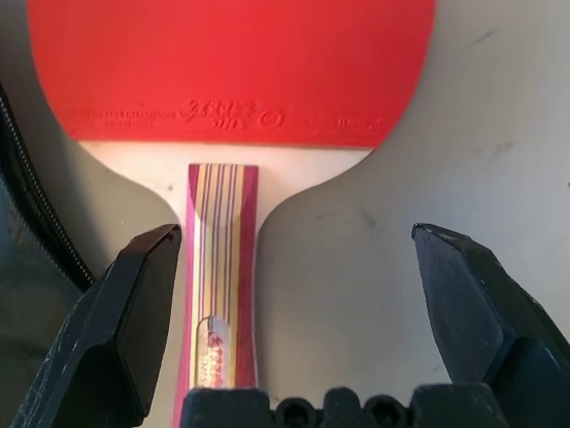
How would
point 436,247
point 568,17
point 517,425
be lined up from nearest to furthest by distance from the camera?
point 517,425 < point 436,247 < point 568,17

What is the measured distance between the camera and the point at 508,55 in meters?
0.153

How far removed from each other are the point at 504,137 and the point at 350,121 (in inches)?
2.37

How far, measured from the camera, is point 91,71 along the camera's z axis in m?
0.141

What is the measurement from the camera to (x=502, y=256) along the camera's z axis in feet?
0.509

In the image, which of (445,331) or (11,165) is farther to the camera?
(11,165)

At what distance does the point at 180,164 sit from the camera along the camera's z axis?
0.472 feet

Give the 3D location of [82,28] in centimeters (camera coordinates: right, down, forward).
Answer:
(-7.2, -6.6, 14.0)

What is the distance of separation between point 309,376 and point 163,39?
0.450 feet

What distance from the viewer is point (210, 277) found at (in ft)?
0.450

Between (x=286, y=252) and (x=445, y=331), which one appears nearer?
(x=445, y=331)

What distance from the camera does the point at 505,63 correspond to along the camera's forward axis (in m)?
0.153

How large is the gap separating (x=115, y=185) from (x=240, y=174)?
54mm

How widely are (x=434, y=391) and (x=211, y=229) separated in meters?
0.091

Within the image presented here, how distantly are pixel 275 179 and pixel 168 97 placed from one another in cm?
4.8

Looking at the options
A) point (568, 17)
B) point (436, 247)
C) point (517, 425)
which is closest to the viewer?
point (517, 425)

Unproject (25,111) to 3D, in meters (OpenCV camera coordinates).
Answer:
(-0.102, -0.040, 0.153)

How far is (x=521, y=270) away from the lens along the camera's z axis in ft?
0.508

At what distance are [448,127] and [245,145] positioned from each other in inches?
3.02

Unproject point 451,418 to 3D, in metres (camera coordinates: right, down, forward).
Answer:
(0.024, 0.030, 0.059)

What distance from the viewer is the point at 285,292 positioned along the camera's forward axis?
159 millimetres

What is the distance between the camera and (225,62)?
141 mm
